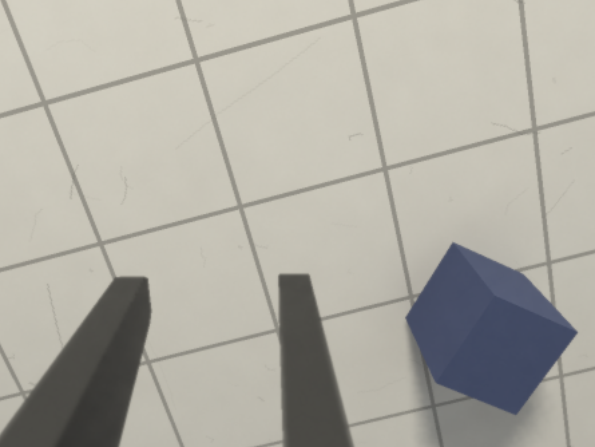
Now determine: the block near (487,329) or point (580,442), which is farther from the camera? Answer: point (580,442)
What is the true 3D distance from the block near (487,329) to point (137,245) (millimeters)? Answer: 116
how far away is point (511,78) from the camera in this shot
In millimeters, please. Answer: 200
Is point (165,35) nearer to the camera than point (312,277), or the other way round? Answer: point (165,35)
